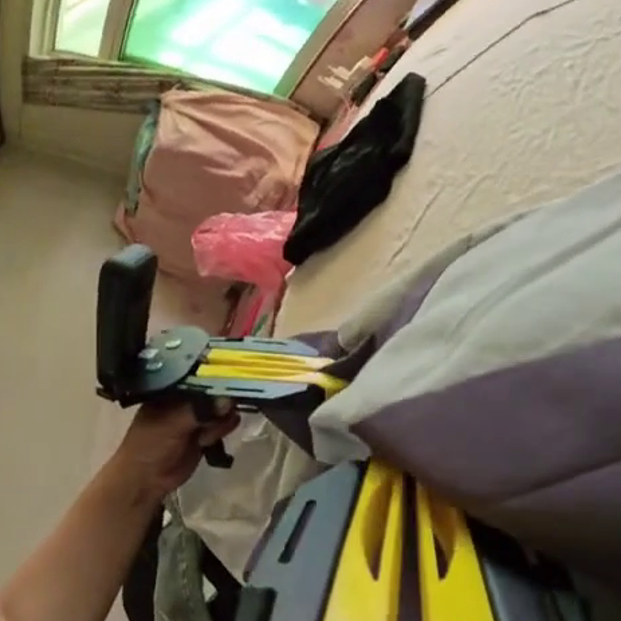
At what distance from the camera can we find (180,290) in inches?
99.45

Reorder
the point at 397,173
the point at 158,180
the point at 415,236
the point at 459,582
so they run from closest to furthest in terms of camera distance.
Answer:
the point at 459,582 → the point at 415,236 → the point at 397,173 → the point at 158,180

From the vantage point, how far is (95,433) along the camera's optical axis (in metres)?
2.09

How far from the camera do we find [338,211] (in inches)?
23.58

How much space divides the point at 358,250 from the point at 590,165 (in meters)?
0.34

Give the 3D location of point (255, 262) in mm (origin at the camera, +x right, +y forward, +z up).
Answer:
(-161, 1136, 143)

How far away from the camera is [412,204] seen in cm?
45.2

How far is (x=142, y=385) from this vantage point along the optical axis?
251 mm

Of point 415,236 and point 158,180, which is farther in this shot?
point 158,180

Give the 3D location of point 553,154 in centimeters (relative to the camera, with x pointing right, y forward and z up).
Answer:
(18.3, 26.6, 14.5)

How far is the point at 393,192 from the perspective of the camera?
517 millimetres

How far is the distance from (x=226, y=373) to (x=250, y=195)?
5.824 feet

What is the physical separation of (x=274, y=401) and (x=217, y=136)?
6.313 feet

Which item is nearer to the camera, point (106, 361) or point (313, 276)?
point (106, 361)

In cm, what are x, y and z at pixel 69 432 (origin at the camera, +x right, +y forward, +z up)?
(-150.4, 202.6, -58.9)

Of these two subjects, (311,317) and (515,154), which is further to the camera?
(311,317)

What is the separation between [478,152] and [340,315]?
0.858 feet

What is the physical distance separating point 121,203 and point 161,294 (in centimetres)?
68.4

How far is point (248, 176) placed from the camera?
6.091 feet

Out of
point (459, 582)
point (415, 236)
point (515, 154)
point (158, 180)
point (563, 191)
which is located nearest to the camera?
point (459, 582)

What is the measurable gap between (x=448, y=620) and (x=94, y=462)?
252.0 centimetres

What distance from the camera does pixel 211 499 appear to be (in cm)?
50.3

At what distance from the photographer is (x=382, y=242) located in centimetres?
47.9
